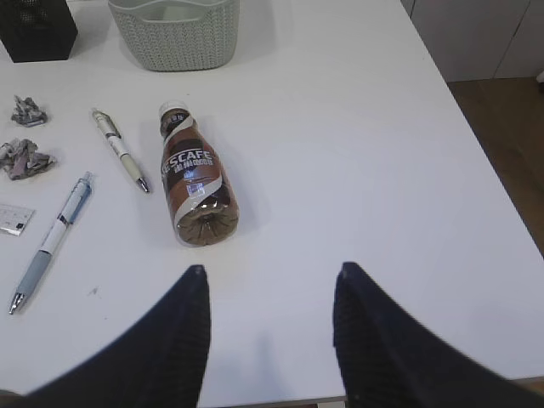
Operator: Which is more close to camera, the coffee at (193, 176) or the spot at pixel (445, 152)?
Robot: coffee at (193, 176)
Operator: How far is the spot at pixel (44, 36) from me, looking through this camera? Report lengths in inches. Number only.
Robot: 21.0
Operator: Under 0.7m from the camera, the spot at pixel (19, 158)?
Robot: Yes.
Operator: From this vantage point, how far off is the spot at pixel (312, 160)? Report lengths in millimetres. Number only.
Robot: 444
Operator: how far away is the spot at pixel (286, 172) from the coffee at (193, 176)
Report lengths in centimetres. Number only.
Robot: 11.3
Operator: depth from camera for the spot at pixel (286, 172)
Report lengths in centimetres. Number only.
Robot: 43.5
